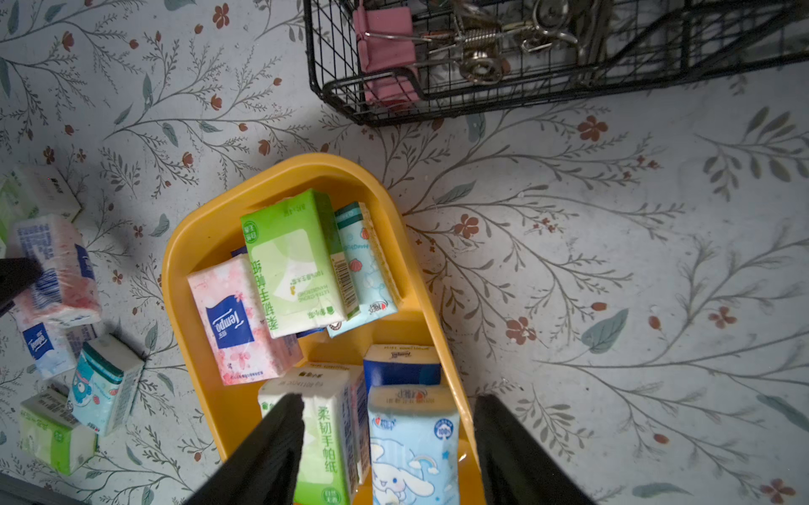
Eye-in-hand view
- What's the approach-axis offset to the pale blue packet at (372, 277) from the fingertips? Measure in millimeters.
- 98 millimeters
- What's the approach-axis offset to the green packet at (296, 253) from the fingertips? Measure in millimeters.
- 83 millimeters
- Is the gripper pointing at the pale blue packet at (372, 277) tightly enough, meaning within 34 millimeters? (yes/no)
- Yes
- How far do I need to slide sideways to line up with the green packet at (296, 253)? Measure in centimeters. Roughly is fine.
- Left 6 centimeters
